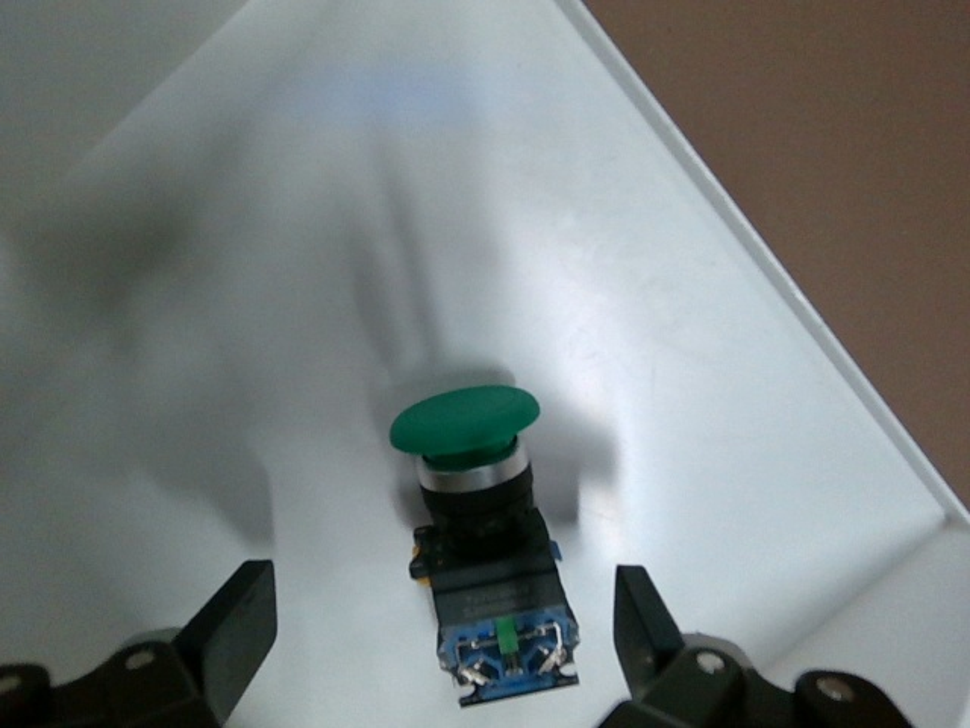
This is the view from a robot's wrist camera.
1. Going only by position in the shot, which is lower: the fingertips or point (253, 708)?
Point (253, 708).
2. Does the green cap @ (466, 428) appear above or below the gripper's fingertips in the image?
Above.
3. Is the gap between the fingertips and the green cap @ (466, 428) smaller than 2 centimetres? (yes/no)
No.
